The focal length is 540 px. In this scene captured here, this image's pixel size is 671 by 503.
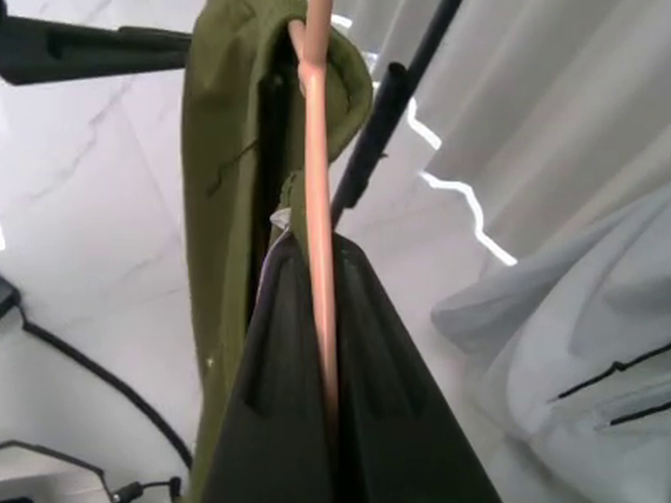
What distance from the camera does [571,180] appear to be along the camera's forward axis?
1282mm

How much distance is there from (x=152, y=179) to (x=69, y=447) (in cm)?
70.2

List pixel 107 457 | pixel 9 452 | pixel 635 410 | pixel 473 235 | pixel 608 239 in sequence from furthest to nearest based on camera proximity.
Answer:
1. pixel 473 235
2. pixel 107 457
3. pixel 9 452
4. pixel 608 239
5. pixel 635 410

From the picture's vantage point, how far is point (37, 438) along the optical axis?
994mm

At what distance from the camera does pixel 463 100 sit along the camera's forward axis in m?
1.515

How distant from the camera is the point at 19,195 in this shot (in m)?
1.243

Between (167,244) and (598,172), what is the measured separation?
39.25 inches

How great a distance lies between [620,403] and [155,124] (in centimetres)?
134.8

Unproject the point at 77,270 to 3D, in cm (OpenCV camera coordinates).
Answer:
(-60.8, 4.4, 119.7)

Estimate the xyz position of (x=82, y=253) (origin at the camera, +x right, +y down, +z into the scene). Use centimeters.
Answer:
(-60.8, 0.5, 122.2)

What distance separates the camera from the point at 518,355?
25.25 inches

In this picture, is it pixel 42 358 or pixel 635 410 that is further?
pixel 42 358

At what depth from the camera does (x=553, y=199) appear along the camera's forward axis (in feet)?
4.402

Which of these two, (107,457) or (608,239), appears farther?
(107,457)

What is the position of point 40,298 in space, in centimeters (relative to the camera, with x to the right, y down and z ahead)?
(-66.6, 10.7, 113.5)

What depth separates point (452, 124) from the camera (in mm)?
1590

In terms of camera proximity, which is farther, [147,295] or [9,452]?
[147,295]

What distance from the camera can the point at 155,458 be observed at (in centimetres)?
105.6

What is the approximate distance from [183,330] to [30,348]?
33.2 cm

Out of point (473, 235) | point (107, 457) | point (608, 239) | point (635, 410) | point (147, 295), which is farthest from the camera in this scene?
point (473, 235)

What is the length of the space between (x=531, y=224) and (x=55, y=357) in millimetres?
1184

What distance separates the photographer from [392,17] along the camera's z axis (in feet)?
5.363

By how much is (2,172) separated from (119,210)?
30.9 cm
